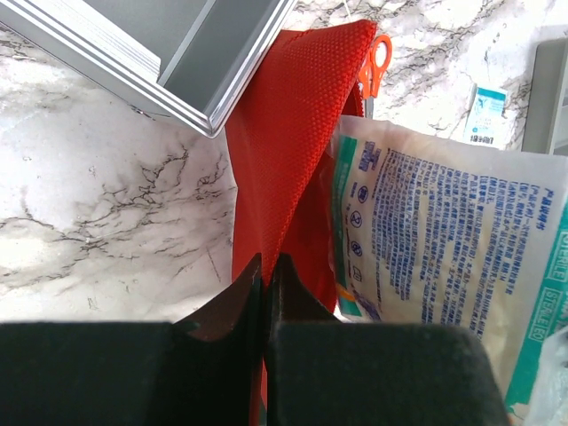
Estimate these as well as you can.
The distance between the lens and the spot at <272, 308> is 0.088m.
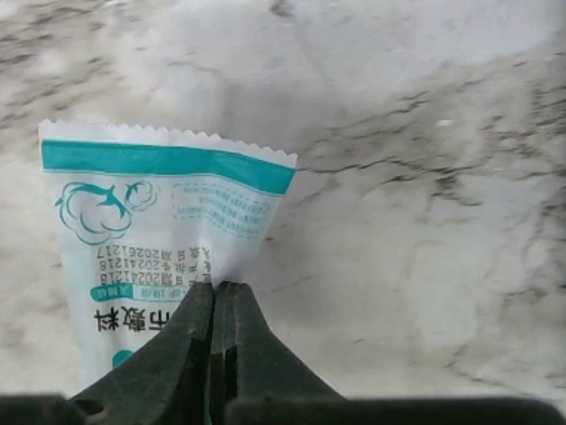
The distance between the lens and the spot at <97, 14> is 0.179m.
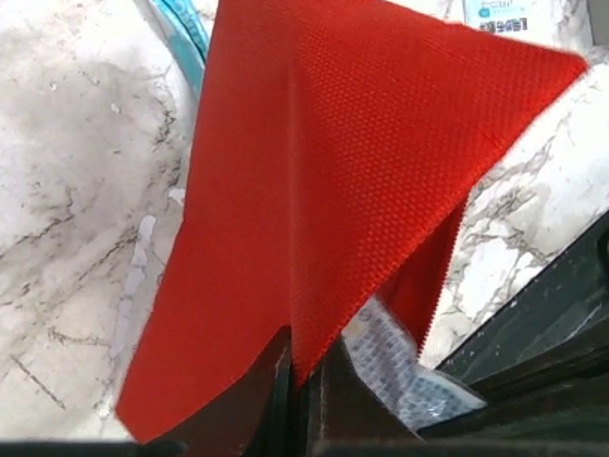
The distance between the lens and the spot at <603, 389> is 0.116m.
